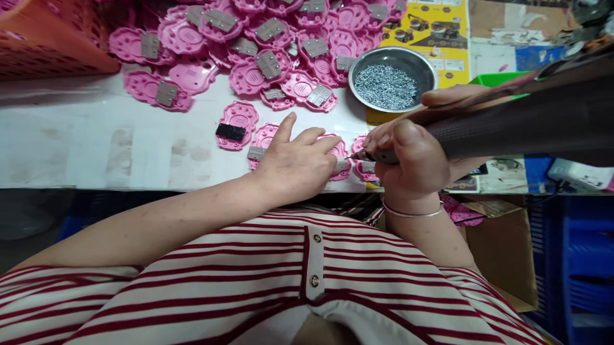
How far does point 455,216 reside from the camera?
473 millimetres

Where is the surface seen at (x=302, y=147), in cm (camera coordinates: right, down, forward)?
(-0.9, -3.6, 16.4)

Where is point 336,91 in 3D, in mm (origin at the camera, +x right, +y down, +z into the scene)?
(42, -176, 252)

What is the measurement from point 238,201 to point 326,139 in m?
0.13

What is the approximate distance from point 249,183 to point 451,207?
1.973 feet

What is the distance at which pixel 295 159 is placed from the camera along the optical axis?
159 millimetres

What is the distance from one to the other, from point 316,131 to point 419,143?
113mm

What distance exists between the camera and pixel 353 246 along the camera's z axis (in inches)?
6.89

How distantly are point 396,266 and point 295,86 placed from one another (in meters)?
0.33

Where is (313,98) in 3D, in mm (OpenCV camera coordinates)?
(4, -147, 231)

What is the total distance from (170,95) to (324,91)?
0.720ft

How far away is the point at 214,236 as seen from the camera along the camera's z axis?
0.14m

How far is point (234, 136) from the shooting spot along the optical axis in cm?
22.8

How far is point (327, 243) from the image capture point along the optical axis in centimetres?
17.7

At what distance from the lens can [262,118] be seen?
0.787 ft

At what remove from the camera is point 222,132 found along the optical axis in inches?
8.89

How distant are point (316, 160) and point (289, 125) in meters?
0.06

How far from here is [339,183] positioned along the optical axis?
240 mm
